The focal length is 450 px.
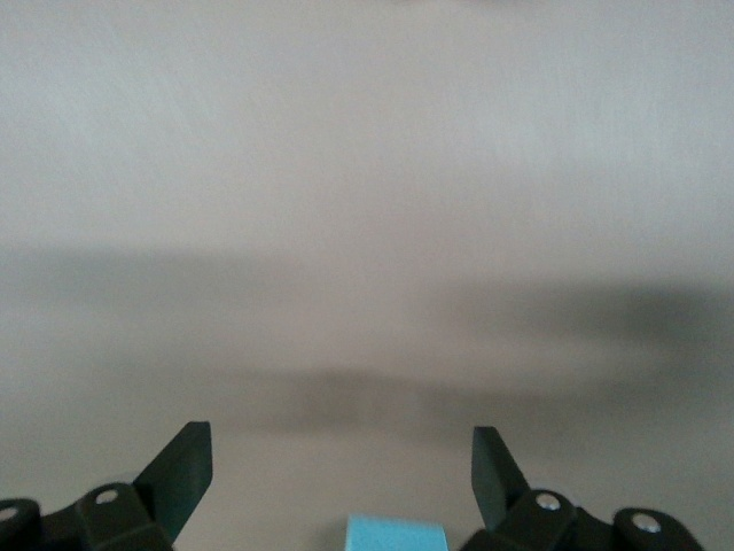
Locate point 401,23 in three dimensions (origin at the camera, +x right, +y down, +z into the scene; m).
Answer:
(0.016, -0.129, 0.222)

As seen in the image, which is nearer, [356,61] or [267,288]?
[356,61]

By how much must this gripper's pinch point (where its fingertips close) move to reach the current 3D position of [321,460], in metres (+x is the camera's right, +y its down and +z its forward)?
(-0.019, 0.046, 0.101)

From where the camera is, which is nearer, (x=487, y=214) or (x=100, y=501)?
(x=100, y=501)

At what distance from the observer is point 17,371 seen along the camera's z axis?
10.14 inches

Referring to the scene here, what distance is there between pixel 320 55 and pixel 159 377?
0.652 ft

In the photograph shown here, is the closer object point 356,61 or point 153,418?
point 356,61

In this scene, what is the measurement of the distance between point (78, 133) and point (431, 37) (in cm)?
19.1

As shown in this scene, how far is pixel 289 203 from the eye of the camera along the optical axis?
238 mm

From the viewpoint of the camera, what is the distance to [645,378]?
0.255m

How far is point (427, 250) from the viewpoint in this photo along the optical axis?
0.243 meters

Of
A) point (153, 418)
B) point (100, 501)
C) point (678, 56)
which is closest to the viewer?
point (100, 501)

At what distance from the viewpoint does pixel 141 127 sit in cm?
23.2

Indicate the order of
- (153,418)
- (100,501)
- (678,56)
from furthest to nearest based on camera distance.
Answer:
1. (153,418)
2. (678,56)
3. (100,501)

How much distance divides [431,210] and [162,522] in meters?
0.182

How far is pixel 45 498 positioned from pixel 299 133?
0.888 feet

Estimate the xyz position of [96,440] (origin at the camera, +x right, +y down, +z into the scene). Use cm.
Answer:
(-16.5, 9.6, 26.5)

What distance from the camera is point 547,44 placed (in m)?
0.223

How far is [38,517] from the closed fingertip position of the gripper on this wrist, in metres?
0.092

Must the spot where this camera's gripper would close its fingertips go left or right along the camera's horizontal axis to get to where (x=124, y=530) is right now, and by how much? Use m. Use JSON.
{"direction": "left", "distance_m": 0.038}

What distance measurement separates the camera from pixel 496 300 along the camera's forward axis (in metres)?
0.247

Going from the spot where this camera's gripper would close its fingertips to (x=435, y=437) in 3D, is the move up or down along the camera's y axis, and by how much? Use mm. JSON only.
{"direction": "down", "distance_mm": 31}

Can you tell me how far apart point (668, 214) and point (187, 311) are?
26.9 cm

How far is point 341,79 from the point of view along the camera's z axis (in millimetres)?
227

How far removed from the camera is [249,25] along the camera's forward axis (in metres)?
0.222

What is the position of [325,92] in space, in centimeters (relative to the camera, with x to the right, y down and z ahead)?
(-2.3, -9.7, 22.8)

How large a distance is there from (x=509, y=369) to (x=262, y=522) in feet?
0.585
